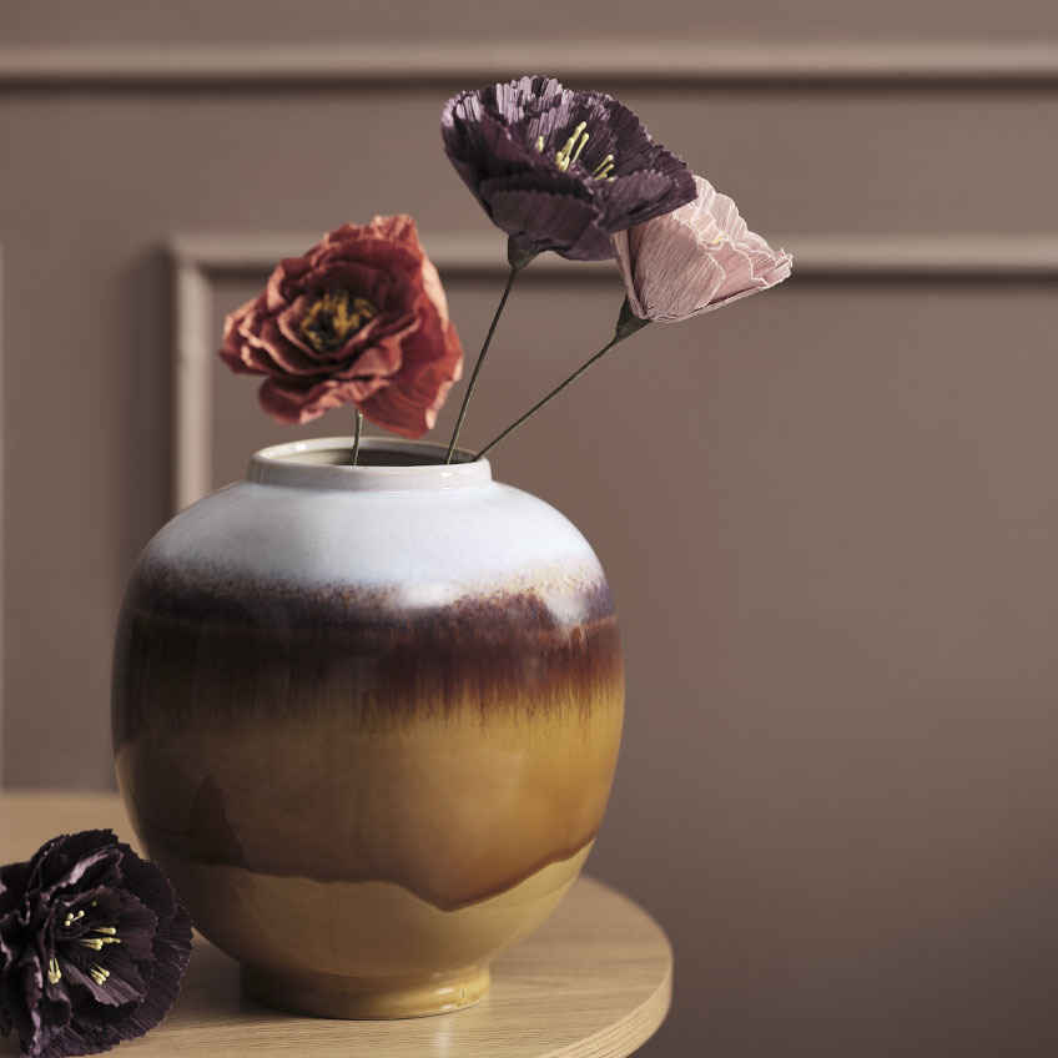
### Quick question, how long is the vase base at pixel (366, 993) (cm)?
10.8 cm.

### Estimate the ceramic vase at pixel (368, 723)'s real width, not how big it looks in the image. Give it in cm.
21.2 cm.

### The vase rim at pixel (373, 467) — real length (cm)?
10.4 cm.

